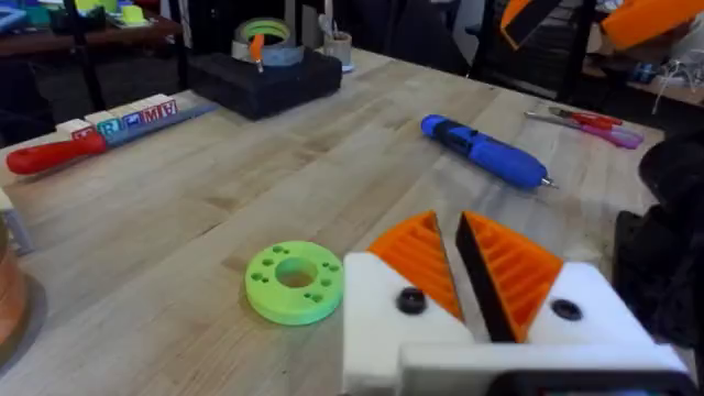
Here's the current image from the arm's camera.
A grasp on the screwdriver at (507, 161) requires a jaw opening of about 4.4cm.
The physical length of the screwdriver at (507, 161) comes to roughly 21.8cm.
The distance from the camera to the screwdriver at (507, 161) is 55.0cm.
